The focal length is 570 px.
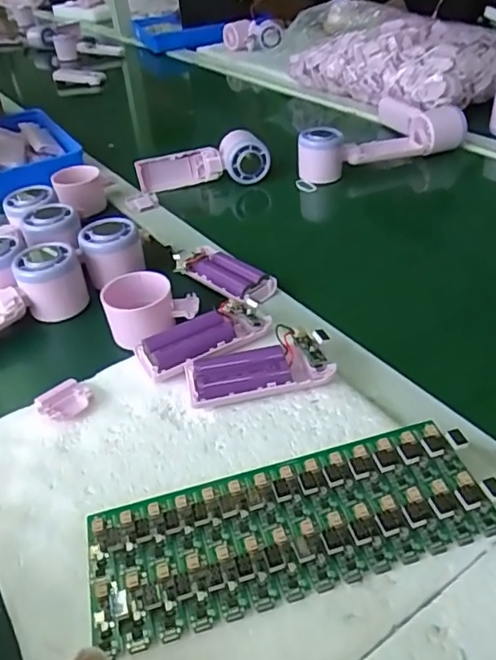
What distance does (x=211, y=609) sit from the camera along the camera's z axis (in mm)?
286

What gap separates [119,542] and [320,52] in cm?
86.7

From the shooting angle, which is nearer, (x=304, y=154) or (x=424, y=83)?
(x=304, y=154)

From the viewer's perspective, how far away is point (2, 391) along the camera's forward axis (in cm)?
49.8

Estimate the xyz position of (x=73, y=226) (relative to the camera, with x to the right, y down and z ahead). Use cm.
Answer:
(-17.3, -10.3, 56.6)

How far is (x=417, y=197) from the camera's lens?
76.3cm

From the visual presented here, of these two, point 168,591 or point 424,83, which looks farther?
point 424,83

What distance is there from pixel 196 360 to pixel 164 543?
13.9 cm

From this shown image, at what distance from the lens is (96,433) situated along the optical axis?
0.40 m

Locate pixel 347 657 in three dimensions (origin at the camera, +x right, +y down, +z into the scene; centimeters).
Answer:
(4.8, 15.6, 27.0)

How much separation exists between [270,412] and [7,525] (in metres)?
0.18

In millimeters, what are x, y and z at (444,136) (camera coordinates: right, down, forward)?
(254, -251, 725)

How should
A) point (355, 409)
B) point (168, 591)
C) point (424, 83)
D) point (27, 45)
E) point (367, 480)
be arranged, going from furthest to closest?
point (27, 45)
point (424, 83)
point (355, 409)
point (367, 480)
point (168, 591)

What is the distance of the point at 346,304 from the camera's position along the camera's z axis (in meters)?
0.85

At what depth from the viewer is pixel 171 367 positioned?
41.9cm

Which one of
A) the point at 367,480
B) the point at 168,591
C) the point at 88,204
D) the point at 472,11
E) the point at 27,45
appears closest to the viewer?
the point at 168,591

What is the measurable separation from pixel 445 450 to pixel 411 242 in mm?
518

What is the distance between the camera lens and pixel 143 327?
471 millimetres

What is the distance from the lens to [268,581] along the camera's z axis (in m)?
0.29

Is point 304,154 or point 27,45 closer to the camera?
point 304,154

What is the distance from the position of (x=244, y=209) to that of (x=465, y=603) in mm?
562

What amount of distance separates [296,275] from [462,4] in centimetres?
82.0

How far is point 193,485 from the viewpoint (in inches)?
13.65
